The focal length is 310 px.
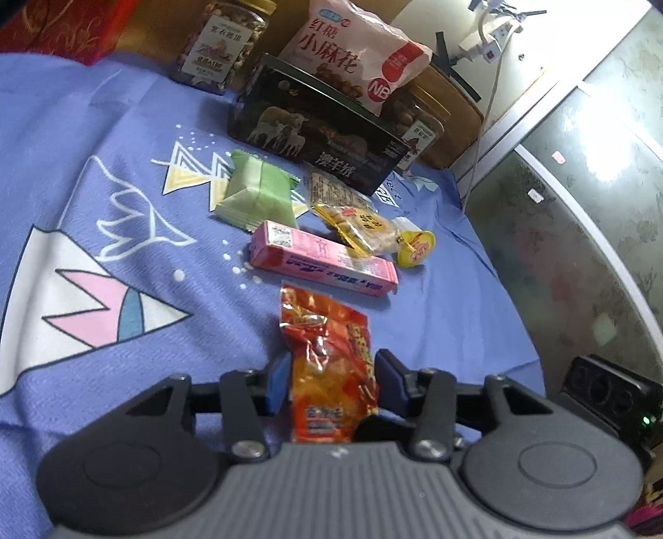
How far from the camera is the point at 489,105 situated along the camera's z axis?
59.7 cm

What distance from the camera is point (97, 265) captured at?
116mm

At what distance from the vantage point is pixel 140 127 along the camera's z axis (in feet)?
0.613

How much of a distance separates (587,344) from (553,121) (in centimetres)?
52.2

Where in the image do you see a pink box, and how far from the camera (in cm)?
(323, 257), 20.2 cm

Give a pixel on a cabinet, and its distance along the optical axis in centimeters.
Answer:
(580,186), 49.7 centimeters

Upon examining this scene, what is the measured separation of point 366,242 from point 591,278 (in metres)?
0.553

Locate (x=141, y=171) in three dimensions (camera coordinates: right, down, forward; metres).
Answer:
(-0.133, -0.076, 0.166)

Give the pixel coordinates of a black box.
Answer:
(314,137)

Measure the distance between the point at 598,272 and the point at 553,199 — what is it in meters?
0.192

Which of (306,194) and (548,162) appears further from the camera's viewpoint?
(548,162)

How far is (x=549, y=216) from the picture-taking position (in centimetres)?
55.9

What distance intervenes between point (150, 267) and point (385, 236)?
183 mm

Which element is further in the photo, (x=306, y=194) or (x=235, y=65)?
(x=235, y=65)

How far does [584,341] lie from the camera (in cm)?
47.7

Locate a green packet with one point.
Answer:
(257, 194)

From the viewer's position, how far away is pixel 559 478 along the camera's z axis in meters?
0.040

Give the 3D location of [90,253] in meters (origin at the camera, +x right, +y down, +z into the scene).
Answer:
(-0.122, -0.015, 0.115)

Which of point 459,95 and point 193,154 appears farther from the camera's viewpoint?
point 459,95

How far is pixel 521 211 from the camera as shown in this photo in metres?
0.615

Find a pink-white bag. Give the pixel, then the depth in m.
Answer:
(360, 54), 0.375 m

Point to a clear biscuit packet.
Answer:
(360, 228)

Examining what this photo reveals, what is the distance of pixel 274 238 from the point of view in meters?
0.182
